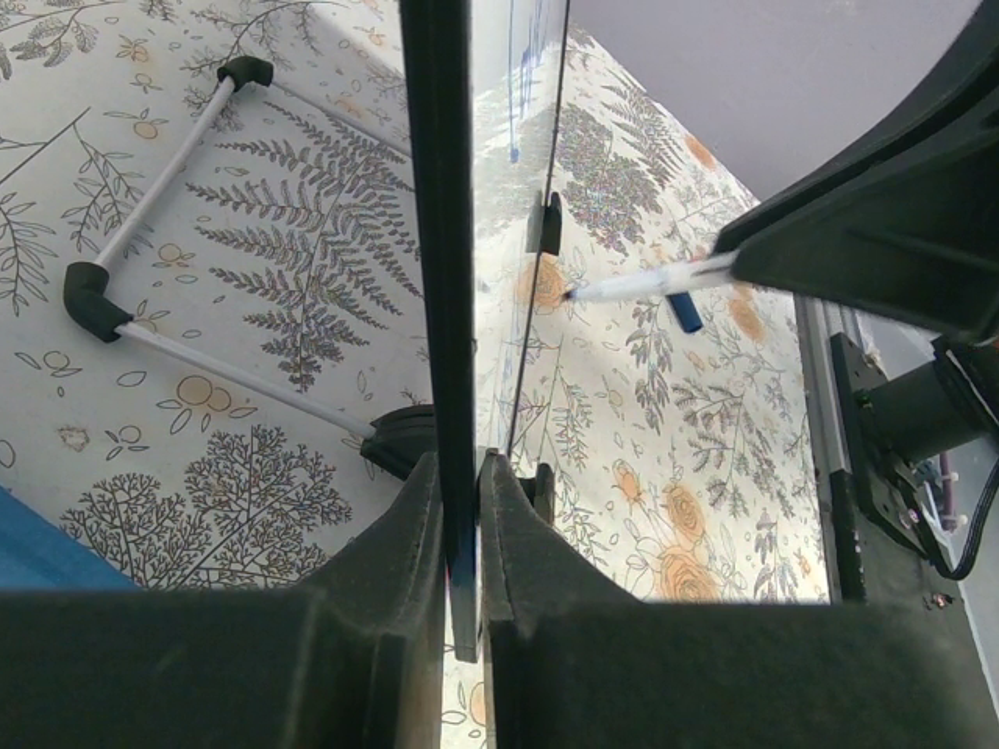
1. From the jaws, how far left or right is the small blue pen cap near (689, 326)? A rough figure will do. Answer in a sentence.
The lateral offset of the small blue pen cap near (689, 326) from the gripper fingertips is 14 cm right.
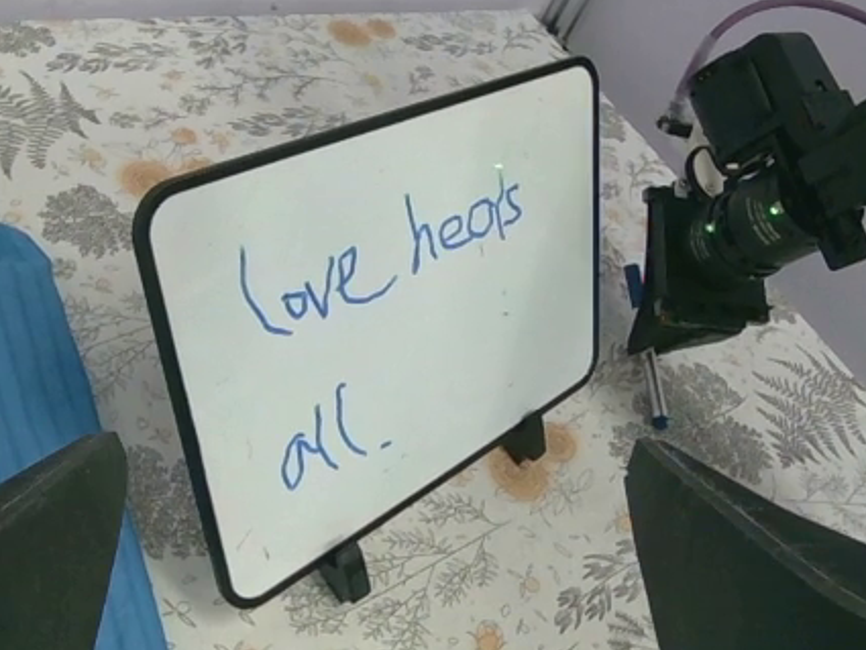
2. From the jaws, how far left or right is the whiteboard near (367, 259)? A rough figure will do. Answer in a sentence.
The lateral offset of the whiteboard near (367, 259) from the gripper fingertips is 1 cm left.
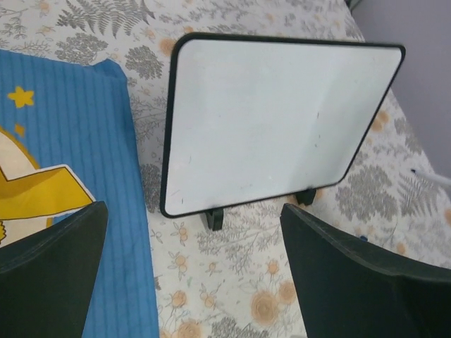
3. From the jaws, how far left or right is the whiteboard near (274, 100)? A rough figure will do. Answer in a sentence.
The lateral offset of the whiteboard near (274, 100) from the gripper fingertips is 8 cm right.
